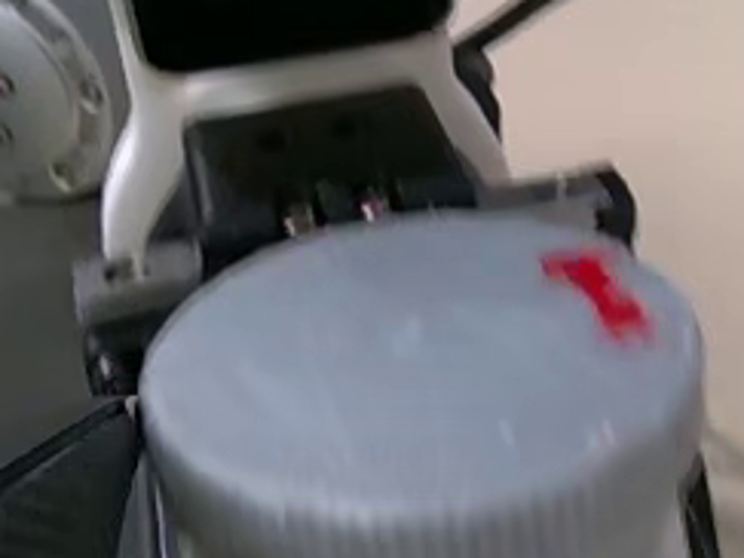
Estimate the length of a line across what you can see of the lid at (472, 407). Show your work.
Actual span ≈ 4.3 cm
Endpoints: (145, 407), (699, 407)
Span in the image = 699 − 145 = 554 px
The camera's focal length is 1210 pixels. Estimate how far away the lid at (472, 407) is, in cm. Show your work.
Distance = focal length × actual span ÷ span in the image = 1210 × 4.3 ÷ 554 = 9.4 cm
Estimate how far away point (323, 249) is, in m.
0.12
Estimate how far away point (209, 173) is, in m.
0.16
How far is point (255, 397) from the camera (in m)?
0.10
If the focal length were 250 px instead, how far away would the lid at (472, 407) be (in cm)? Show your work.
Distance = focal length × actual span ÷ span in the image = 250 × 4.3 ÷ 554 = 1.9 cm
